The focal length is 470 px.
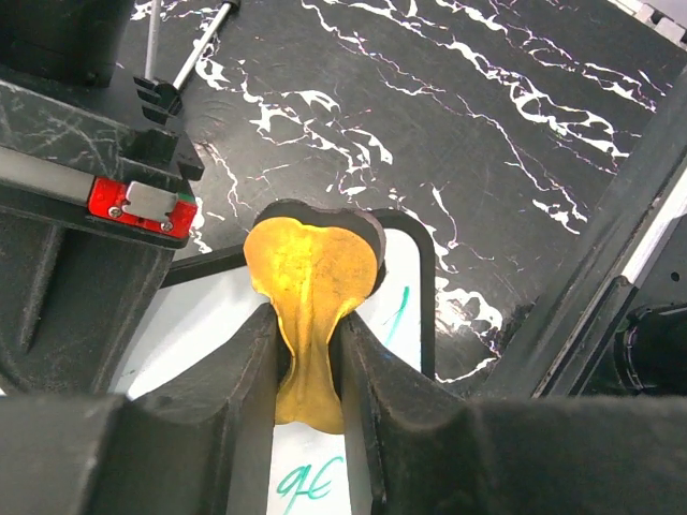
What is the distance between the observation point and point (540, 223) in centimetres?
31.5

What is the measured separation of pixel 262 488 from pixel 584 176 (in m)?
0.308

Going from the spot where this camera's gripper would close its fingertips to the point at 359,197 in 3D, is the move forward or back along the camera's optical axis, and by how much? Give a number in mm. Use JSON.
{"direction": "forward", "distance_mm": 153}

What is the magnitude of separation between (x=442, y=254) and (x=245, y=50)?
19.3 cm

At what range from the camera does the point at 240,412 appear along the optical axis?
75mm

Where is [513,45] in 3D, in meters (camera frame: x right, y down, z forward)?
(0.124, -0.156, 0.348)

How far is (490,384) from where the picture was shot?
0.288m

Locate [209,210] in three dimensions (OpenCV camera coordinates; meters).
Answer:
(-0.084, -0.029, 0.285)

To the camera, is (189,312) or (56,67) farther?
(189,312)

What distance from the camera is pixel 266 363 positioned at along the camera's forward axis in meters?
0.112

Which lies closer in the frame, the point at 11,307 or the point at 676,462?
the point at 676,462

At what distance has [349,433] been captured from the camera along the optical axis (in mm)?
103

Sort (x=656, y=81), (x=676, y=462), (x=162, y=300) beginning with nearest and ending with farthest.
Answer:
1. (x=676, y=462)
2. (x=162, y=300)
3. (x=656, y=81)

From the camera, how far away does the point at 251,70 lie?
31.4 cm

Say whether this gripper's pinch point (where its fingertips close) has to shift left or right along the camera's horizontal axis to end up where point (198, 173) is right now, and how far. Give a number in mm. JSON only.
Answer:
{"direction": "left", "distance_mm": 20}

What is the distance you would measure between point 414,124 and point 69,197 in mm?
269

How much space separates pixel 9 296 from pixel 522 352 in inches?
10.82

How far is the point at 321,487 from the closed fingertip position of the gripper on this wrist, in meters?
0.089

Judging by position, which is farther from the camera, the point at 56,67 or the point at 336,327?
the point at 336,327

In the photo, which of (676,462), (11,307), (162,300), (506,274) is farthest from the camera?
(506,274)

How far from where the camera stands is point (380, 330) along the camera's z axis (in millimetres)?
164

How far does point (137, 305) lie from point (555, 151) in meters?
0.307

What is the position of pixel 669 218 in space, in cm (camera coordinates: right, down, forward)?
(22.4, -2.7, 33.1)

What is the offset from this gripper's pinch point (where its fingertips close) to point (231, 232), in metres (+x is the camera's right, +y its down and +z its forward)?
(-0.057, -0.035, 0.134)

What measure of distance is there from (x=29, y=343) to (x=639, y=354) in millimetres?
309

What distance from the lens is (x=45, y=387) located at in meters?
0.120

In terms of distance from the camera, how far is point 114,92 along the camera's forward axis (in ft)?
0.312
